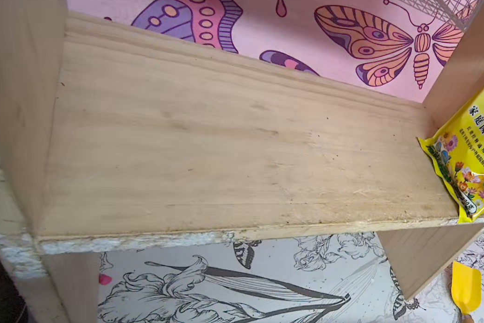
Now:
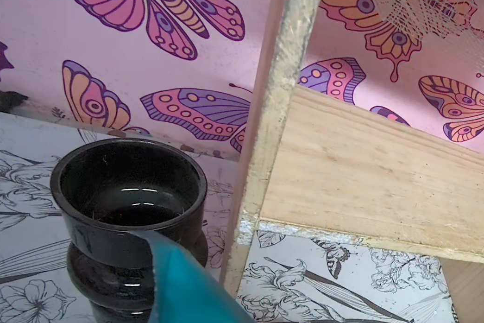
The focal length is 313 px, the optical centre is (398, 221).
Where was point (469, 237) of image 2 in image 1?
[386, 201]
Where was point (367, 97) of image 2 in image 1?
[252, 40]
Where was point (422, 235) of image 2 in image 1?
[322, 211]
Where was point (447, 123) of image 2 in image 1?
[360, 65]
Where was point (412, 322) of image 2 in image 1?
[348, 297]
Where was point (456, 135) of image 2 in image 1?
[372, 78]
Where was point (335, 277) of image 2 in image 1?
[247, 267]
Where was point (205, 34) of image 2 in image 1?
out of view
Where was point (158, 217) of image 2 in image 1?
out of view
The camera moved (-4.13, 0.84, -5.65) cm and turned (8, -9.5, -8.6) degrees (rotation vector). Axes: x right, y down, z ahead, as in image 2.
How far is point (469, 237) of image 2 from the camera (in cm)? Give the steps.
Match in image 1: (386, 201)
Lens distortion: small
Without the rotation = (386, 201) rotated by (-8, 9.5, 8.6) degrees = (438, 247)
Disparity in x = 438 − 469 = -31 px
Pixels from centre = 438 − 398 = 40 px
Depth = (focal length × move right − pixels from centre × move ahead) ÷ disparity = (313 × (-4.13) − 40 × (-5.65)) ÷ (-31) = (-1292.69 − (-226)) ÷ (-31) = -1066.69 ÷ (-31) = 34.4 cm
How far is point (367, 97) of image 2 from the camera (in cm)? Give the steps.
Match in image 1: (252, 40)
Lens distortion: small, but non-square pixels can throw off triangulation
Depth ≈ 53.1 cm
